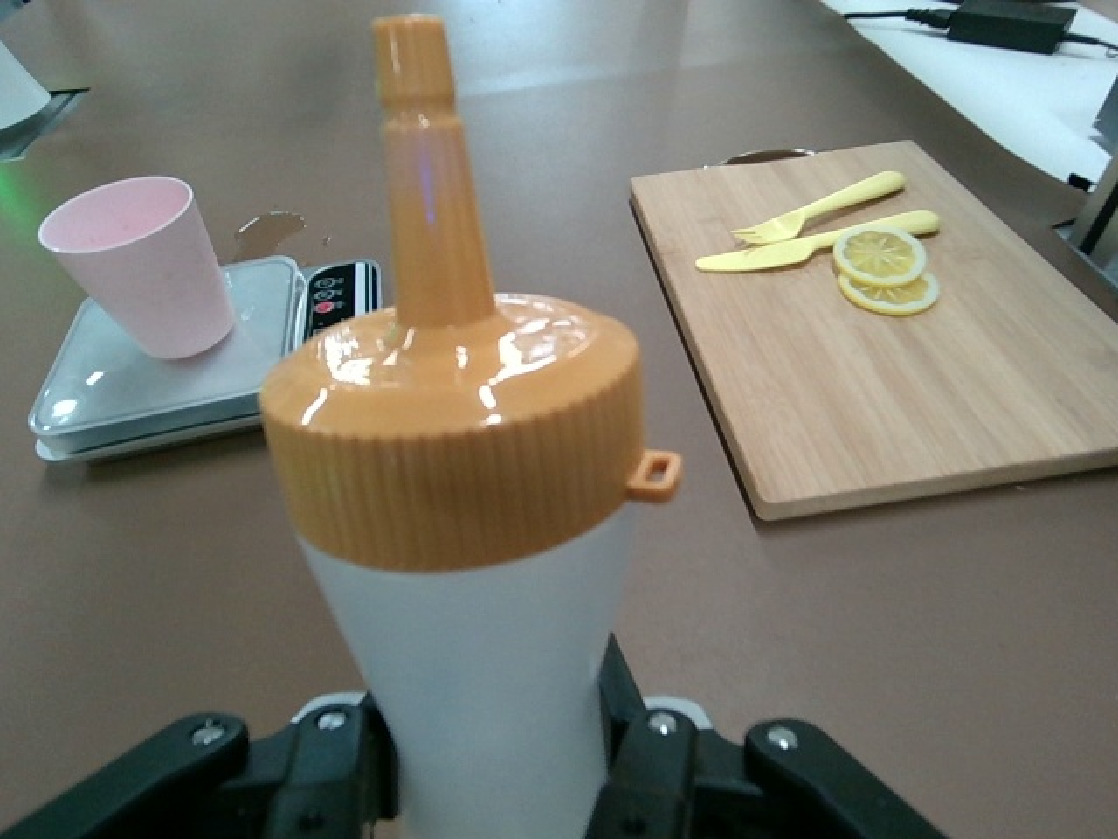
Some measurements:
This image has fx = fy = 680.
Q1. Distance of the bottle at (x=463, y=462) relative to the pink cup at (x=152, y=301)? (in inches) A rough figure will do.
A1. 14 in

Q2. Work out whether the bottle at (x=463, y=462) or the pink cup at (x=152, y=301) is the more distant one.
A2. the pink cup

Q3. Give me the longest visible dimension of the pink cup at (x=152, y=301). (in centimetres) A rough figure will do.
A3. 10 cm

